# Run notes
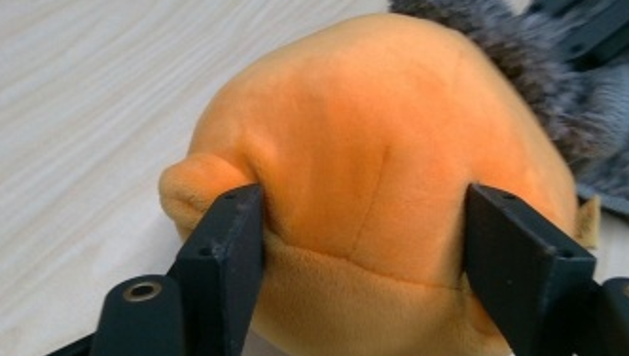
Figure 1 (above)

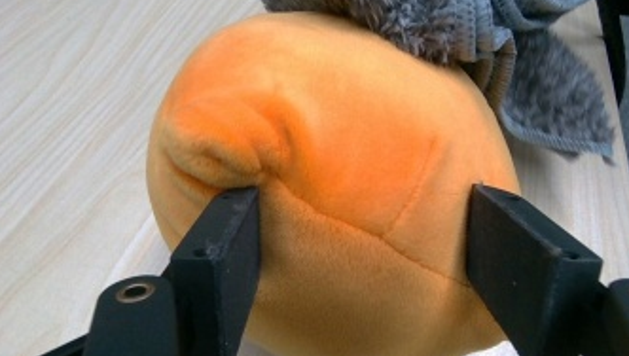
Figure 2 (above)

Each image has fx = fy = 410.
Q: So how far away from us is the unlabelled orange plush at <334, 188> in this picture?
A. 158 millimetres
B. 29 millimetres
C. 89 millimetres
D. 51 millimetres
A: C
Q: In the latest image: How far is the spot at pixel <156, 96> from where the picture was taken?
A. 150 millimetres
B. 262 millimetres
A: B
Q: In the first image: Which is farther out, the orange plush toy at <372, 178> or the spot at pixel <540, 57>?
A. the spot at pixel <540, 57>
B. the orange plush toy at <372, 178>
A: A
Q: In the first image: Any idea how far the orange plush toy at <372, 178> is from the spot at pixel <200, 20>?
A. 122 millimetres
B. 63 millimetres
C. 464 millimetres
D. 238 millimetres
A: D
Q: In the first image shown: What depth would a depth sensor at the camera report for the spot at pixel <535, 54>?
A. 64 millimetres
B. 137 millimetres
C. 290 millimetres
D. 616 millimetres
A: B
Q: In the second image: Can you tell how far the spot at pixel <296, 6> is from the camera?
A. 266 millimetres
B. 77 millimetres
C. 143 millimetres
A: C
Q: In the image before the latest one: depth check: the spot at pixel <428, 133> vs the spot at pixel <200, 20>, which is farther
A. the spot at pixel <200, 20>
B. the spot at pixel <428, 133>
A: A
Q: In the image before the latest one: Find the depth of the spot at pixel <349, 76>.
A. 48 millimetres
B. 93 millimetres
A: B
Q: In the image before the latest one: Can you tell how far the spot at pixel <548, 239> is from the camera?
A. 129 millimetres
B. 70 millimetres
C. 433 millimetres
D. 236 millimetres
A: B
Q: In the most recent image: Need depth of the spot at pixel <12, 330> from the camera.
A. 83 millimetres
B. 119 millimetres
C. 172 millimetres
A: C
